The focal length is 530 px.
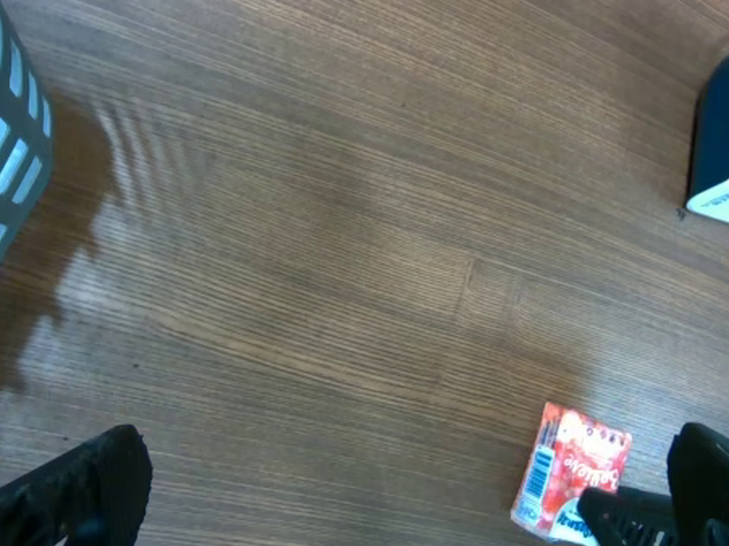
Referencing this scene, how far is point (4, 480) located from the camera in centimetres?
26.7

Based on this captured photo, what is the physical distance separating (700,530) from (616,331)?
28.9cm

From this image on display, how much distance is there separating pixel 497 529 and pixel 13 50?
1.123ft

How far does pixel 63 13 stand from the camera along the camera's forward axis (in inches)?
11.46

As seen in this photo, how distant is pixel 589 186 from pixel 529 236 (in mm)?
61

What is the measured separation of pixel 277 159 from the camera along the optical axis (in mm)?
308

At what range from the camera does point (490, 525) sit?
0.315 meters

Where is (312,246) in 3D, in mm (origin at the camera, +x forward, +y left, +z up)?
(308, 29, 15)

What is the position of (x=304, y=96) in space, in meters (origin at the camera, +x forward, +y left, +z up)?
(0.315, 0.035, 0.105)

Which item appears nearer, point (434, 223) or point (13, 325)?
point (13, 325)

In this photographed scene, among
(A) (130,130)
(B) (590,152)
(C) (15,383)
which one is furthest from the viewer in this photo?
(B) (590,152)

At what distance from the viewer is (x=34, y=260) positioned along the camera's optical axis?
27.8cm

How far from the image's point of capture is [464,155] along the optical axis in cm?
33.3

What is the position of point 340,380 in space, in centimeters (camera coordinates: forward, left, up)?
(30.4, 1.3, -6.1)

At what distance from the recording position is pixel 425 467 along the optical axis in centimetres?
31.0

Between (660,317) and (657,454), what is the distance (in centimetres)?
9.5

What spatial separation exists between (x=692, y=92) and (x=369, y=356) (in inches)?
12.54

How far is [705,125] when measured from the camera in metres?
0.362

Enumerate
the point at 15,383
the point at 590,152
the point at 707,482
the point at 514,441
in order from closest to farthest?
the point at 707,482 → the point at 15,383 → the point at 514,441 → the point at 590,152

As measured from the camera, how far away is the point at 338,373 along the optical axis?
0.304 meters

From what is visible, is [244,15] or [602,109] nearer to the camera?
[244,15]

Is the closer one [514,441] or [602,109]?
[514,441]

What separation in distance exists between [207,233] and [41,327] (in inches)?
3.62
